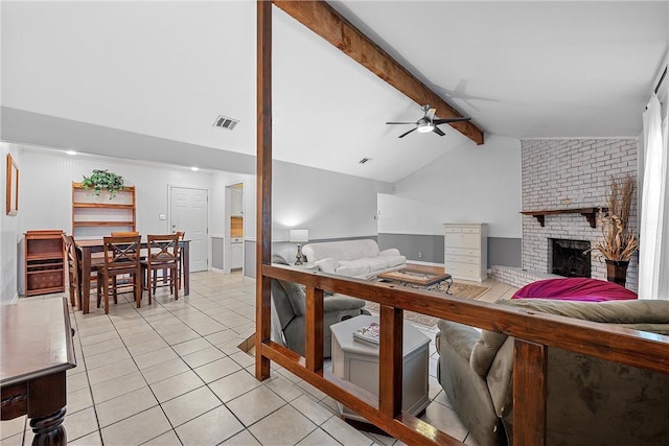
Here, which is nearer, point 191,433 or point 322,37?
point 191,433

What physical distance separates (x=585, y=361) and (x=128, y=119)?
4511 millimetres

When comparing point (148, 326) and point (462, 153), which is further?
point (462, 153)

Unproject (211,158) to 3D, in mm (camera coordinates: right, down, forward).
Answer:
(-1871, -987, 4348)

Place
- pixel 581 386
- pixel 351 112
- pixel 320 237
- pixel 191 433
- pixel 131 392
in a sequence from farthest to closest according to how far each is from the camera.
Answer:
pixel 320 237 > pixel 351 112 > pixel 131 392 > pixel 191 433 > pixel 581 386

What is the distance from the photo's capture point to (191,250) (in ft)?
21.7

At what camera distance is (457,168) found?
707cm

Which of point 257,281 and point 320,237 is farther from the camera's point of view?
point 320,237

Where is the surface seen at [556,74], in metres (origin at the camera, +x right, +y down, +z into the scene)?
(2.16, -1.44, 2.78)

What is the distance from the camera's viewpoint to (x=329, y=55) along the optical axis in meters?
3.38

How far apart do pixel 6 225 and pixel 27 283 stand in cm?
149

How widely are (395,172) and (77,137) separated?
6221mm

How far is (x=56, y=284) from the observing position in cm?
466

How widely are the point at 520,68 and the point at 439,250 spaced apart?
5159mm

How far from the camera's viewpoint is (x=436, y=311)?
1148mm

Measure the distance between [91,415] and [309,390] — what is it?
4.34 feet

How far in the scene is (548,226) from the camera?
5609 millimetres

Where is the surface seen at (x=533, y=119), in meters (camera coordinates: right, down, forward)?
(3.14, -1.63, 4.50)

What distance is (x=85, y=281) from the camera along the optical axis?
354 cm

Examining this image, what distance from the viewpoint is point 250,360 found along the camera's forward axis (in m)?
2.35

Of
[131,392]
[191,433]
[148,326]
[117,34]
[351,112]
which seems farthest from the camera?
[351,112]

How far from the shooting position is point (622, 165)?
447 centimetres

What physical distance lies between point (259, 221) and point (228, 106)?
2.29 metres
